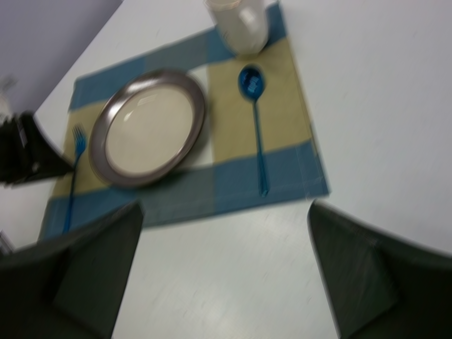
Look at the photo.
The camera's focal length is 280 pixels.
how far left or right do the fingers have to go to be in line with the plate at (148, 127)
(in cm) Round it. Left 13 centimetres
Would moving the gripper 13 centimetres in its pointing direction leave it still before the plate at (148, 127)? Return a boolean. True
